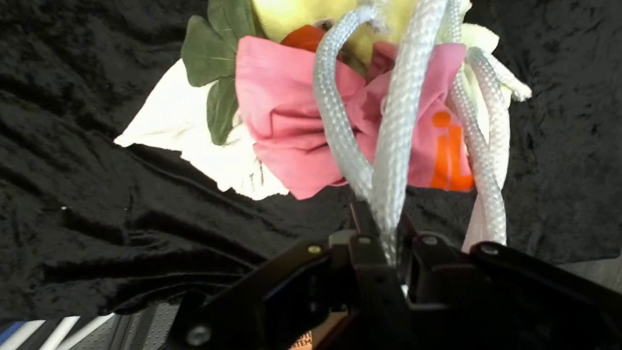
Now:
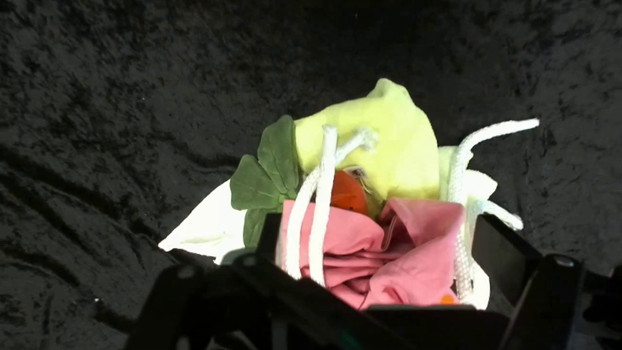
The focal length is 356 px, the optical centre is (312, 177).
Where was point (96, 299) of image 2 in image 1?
[63, 207]
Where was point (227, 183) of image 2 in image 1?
[180, 61]
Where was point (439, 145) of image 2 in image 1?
out of view
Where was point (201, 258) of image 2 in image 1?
[166, 153]
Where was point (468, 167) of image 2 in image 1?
[465, 20]
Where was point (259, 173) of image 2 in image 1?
[209, 35]
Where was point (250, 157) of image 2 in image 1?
[197, 19]
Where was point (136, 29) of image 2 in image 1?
out of view
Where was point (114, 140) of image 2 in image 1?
[36, 17]
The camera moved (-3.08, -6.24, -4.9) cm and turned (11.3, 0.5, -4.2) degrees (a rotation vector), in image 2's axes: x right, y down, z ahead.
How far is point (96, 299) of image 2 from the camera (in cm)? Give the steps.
Match in image 1: (63, 207)
Lens distortion: small
Without the rotation = (63, 207) rotated by (-11.3, -0.5, 4.2) degrees = (46, 261)
Parallax in x = 46 - 96 = -50 px
Pixels from centre = 46 - 312 = -266 px
Depth = (focal length × move right - pixels from centre × move ahead) / parallax = (356 × (-3.08) - (-266) × (-4.9)) / (-50) = (-1096.48 - 1303.4) / (-50) = -2399.88 / (-50) = 48.0 cm
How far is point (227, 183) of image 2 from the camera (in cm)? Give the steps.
Match in image 1: (180, 61)
Lens distortion: small
Without the rotation = (180, 61) rotated by (-11.3, -0.5, 4.2) degrees = (188, 126)
Parallax in y = 126 - 183 = -57 px
Pixels from centre = 126 - 177 = -51 px
Depth = (focal length × move down - pixels from centre × move ahead) / parallax = (356 × (-6.24) - (-51) × (-4.9)) / (-57) = (-2221.44 - 249.9) / (-57) = -2471.34 / (-57) = 43.4 cm
